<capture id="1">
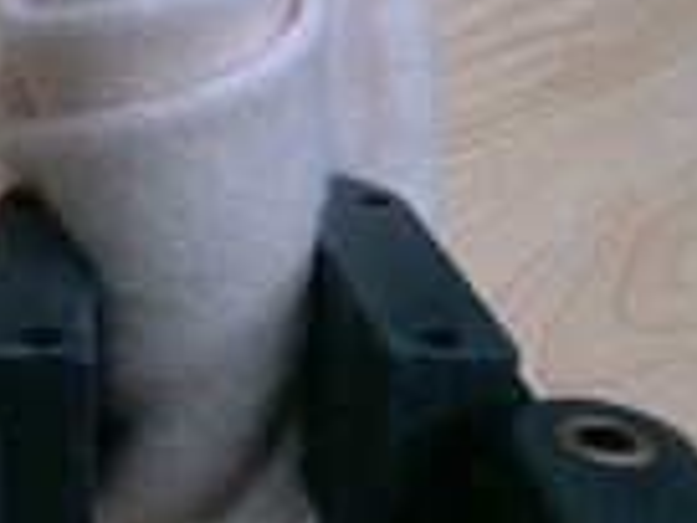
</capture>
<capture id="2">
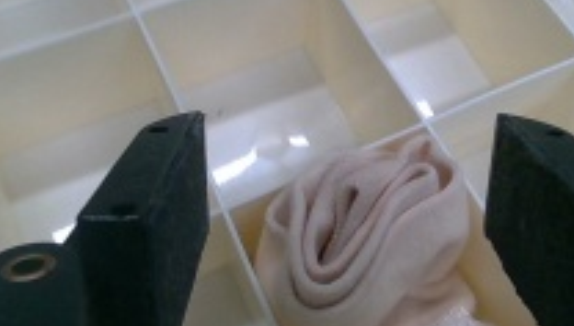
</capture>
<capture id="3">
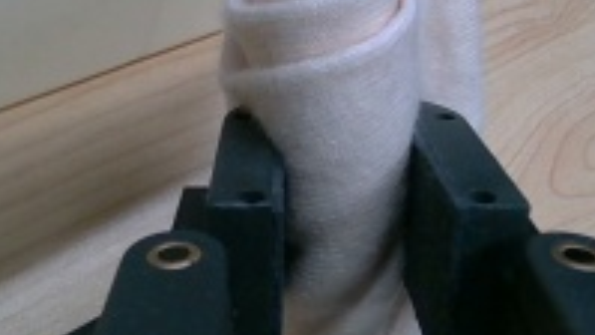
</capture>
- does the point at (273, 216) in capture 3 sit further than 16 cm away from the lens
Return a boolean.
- False
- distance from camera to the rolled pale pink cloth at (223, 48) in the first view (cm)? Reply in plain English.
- Along the camera's viewing axis, the rolled pale pink cloth at (223, 48) in the first view is 8.4 cm out.
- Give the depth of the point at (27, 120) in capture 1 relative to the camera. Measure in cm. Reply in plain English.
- The point at (27, 120) in capture 1 has a depth from the camera of 8.6 cm.
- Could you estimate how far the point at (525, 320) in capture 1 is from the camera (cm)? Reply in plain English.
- The camera is separated from the point at (525, 320) in capture 1 by 23.6 cm.
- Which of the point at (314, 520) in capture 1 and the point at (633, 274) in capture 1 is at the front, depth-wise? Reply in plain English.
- In the comparison between the point at (314, 520) in capture 1 and the point at (633, 274) in capture 1, the closer to the camera is the point at (314, 520) in capture 1.
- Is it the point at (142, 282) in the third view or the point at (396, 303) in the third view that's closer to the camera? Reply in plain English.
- The nearer to the camera, of the point at (142, 282) in the third view and the point at (396, 303) in the third view, is the point at (142, 282) in the third view.
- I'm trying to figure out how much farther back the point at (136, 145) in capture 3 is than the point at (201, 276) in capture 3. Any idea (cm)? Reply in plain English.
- Taking the point at (201, 276) in capture 3 as the reference, the point at (136, 145) in capture 3 is farther away by 10.6 cm.
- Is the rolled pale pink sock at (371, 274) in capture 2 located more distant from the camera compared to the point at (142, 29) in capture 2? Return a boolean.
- False
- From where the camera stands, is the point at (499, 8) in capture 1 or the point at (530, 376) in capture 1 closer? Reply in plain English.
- The nearer to the camera, of the point at (499, 8) in capture 1 and the point at (530, 376) in capture 1, is the point at (530, 376) in capture 1.
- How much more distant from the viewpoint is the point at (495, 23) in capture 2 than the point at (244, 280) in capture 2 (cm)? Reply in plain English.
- The range offset of the point at (495, 23) in capture 2 beyond the point at (244, 280) in capture 2 is 4.3 cm.
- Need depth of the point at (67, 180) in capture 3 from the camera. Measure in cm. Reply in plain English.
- The range from the camera to the point at (67, 180) in capture 3 is 16.3 cm.
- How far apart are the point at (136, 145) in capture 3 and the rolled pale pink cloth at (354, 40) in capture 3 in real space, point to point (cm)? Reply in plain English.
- A straight line from the point at (136, 145) in capture 3 to the rolled pale pink cloth at (354, 40) in capture 3 would be 10.4 cm long.
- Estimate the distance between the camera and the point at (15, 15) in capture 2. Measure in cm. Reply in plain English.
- Seen from the camera, the point at (15, 15) in capture 2 lies at a depth of 21.6 cm.
